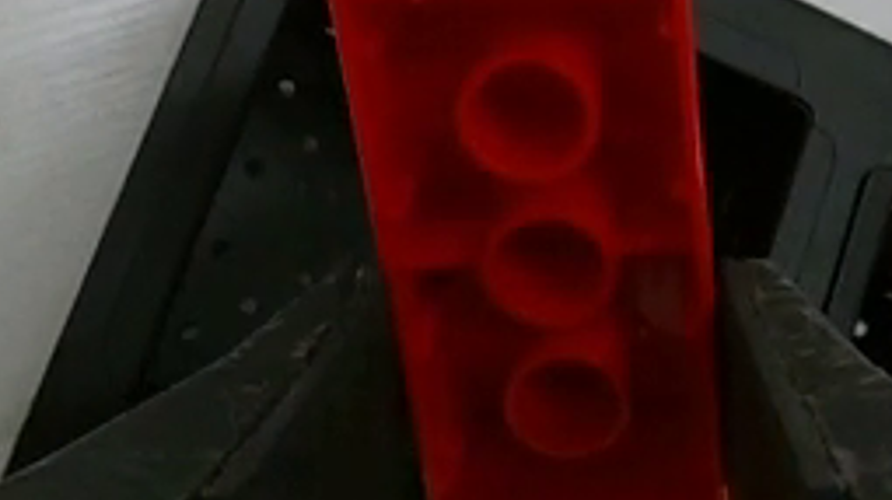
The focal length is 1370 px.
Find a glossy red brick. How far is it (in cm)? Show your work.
Pixel: (526, 183)
Opposite edges: (377, 240), (711, 209)
Apparent size = √((711 - 377)² + (240 - 209)²) = 335 px
Physical size ≈ 3.2 cm
Depth = focal length · physical size / apparent size = 1370 · 3.2 / 335 = 13.1 cm
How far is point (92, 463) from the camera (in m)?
0.089
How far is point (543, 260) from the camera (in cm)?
13.4
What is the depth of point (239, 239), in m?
0.191
